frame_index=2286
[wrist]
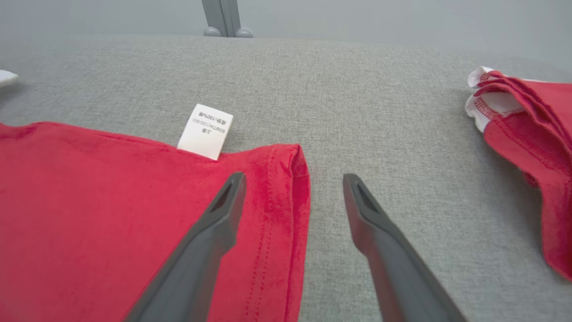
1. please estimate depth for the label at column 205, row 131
157 millimeters
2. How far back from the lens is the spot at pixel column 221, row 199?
90 millimeters
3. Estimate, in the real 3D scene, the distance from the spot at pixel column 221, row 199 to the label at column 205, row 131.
80 millimeters
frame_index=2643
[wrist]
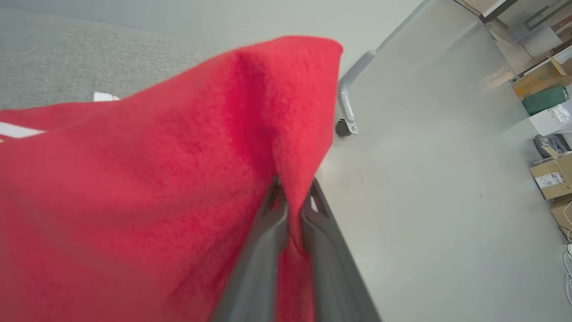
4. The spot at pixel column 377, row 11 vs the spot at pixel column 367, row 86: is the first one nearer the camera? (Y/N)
Y
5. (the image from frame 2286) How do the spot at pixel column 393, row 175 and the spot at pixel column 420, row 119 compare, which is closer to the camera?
The spot at pixel column 393, row 175
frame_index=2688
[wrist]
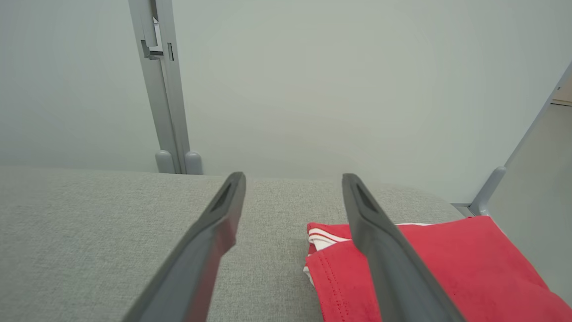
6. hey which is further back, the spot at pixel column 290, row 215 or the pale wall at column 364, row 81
The pale wall at column 364, row 81
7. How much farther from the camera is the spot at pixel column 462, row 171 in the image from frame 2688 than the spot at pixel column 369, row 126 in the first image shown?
577 millimeters
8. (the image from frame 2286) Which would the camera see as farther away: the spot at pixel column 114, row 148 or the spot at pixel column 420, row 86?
The spot at pixel column 420, row 86
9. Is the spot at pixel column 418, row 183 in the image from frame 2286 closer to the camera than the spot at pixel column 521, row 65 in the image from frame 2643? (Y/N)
Y
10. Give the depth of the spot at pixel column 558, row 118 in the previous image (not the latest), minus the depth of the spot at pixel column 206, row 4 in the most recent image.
1442 millimeters
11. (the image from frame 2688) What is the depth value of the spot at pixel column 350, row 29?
519 millimeters
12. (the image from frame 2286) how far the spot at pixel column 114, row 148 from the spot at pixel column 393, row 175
185 millimeters
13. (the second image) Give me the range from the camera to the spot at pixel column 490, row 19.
2948 millimeters
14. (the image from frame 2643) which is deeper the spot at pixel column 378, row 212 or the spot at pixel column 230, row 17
The spot at pixel column 378, row 212
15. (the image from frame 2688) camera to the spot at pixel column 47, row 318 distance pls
179 millimeters
